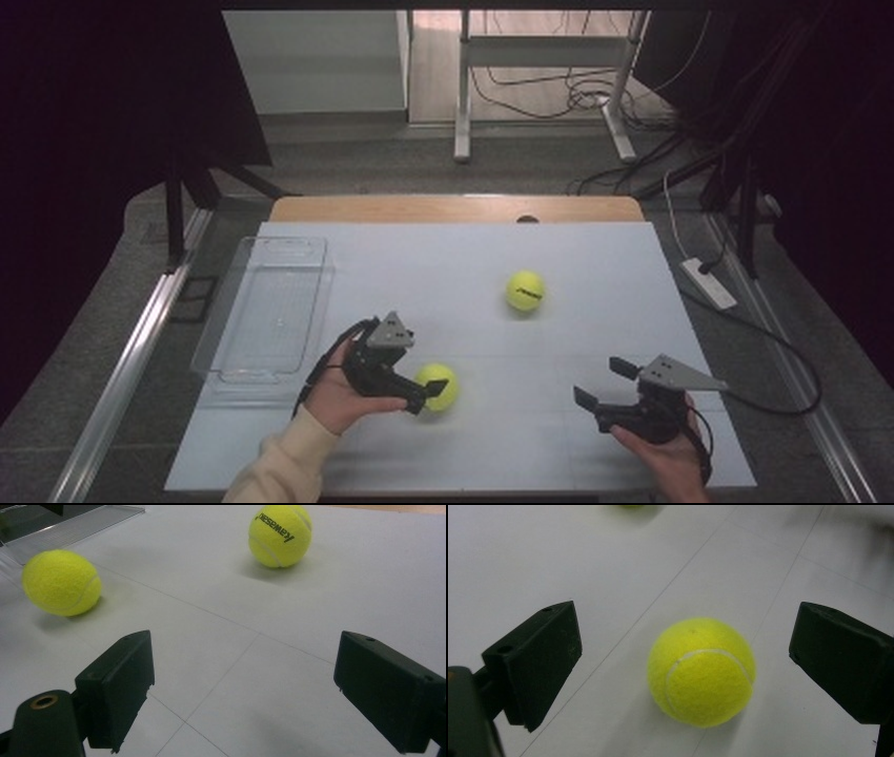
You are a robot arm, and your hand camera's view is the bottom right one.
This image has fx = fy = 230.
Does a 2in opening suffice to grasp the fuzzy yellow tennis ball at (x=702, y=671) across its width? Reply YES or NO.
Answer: NO
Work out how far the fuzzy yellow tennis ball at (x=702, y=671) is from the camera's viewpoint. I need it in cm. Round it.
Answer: 11cm
